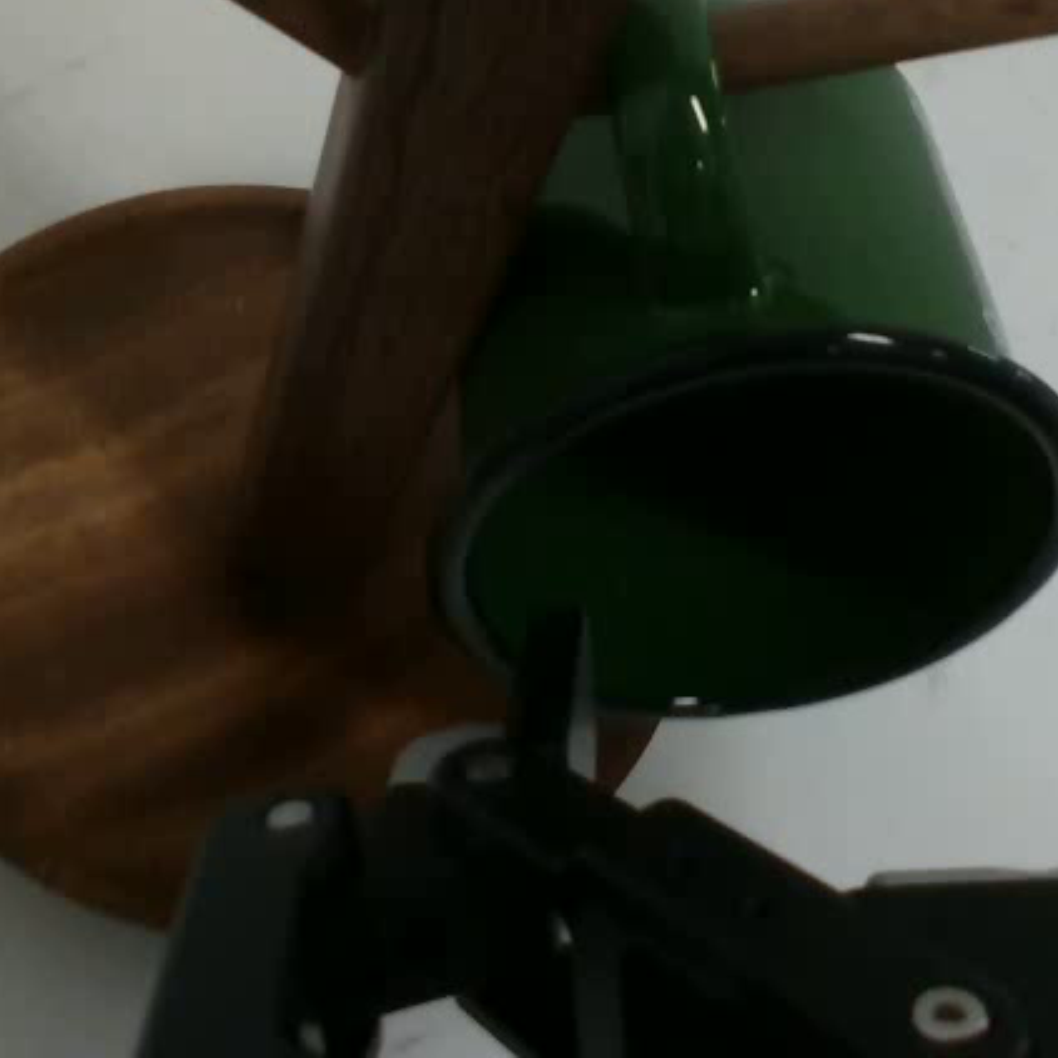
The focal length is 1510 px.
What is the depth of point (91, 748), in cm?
24.6
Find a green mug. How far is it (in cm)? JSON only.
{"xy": [758, 442], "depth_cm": 26.5}
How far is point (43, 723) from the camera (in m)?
0.24
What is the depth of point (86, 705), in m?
0.25
